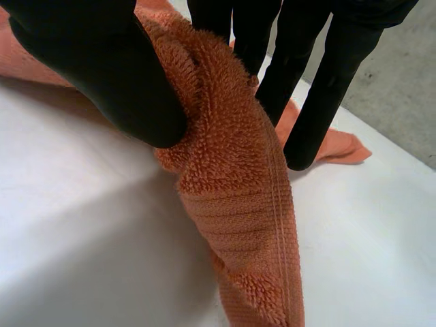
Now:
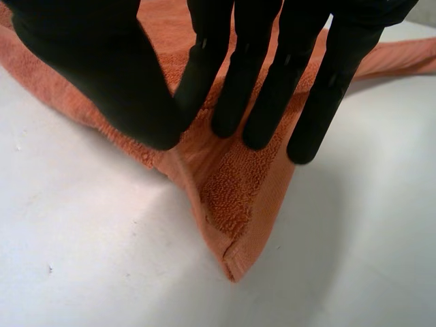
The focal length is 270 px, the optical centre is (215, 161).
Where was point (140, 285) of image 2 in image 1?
out of view
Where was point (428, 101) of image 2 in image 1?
[395, 217]
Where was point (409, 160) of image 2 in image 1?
[394, 289]
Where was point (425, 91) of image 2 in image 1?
[391, 205]
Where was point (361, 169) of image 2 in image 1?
[359, 297]
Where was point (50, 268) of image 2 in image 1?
out of view
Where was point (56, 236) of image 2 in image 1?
out of view
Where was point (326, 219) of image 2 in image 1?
out of view
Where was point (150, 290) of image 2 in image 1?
out of view
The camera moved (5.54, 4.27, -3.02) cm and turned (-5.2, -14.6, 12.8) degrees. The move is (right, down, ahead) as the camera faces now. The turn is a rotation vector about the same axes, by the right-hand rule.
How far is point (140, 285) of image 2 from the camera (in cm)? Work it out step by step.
Match in image 1: out of view, so can't triangulate
Depth ≈ 11.8 cm
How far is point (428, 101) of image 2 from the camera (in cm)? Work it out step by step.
Match in image 1: (395, 217)
Lens distortion: small
With the camera's turn undone = (395, 217) rotated by (5.2, 14.6, -12.8) degrees = (523, 143)
Shift in x = 523 - 428 = 95 px
Pixels from centre = 523 - 215 = 308 px
Depth = (focal length · move right - pixels from centre · move ahead) / shift = (270 · 5.54 - 308 · (-3.02)) / 95 = (1495.8 - (-930.16)) / 95 = 2425.96 / 95 = 25.5 cm
